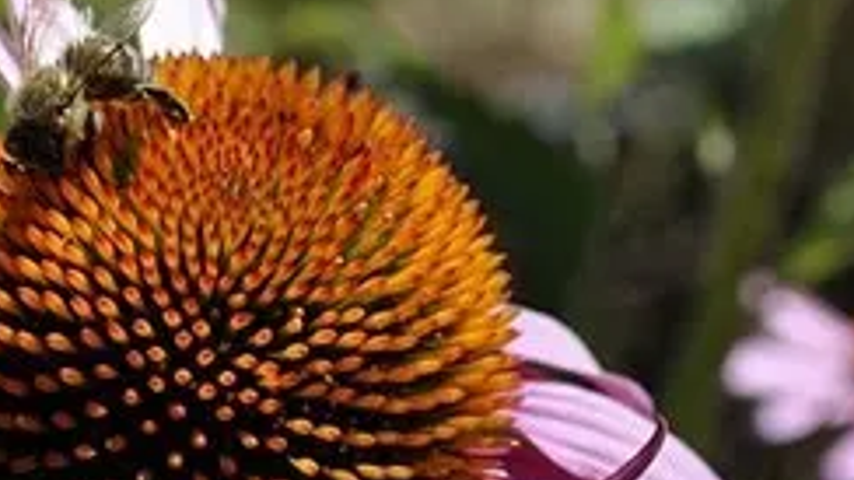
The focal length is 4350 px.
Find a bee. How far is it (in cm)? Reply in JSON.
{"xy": [75, 78], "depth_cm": 27.4}
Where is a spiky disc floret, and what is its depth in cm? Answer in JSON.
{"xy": [222, 355], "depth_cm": 27.5}
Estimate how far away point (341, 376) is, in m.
0.279
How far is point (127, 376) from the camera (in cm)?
27.5
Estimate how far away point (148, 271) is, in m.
0.275
